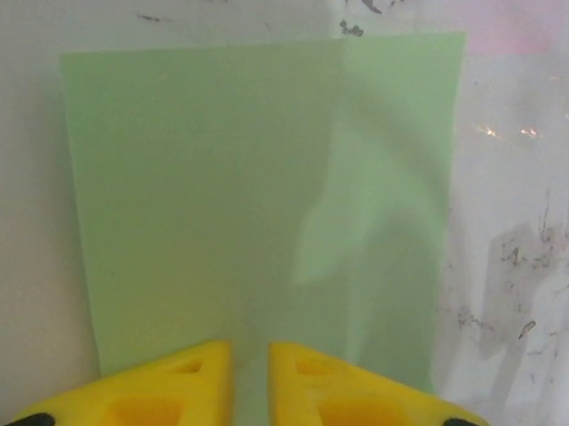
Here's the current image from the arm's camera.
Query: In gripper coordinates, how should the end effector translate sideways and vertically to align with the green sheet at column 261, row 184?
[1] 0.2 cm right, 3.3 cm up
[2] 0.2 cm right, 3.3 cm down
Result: 1
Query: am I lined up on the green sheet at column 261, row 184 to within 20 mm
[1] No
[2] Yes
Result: 1
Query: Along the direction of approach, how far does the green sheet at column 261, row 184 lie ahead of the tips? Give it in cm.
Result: 1.2 cm.
